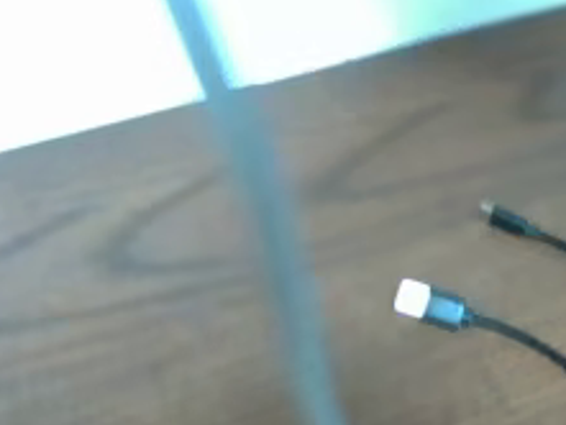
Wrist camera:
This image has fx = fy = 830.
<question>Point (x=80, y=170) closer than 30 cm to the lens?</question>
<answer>no</answer>
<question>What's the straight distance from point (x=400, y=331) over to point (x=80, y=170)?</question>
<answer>20.1 cm</answer>
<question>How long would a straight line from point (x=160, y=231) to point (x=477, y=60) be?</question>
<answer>22.4 cm</answer>
